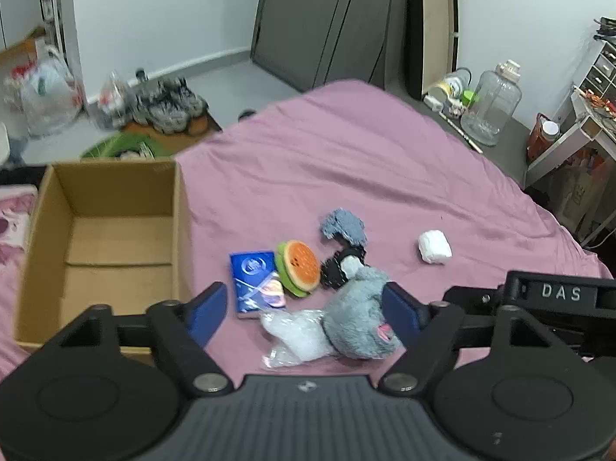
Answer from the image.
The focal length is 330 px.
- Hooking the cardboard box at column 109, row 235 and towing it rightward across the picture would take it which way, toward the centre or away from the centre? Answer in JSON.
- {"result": "toward the centre"}
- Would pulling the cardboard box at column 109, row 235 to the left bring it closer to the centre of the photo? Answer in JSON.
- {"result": "no"}
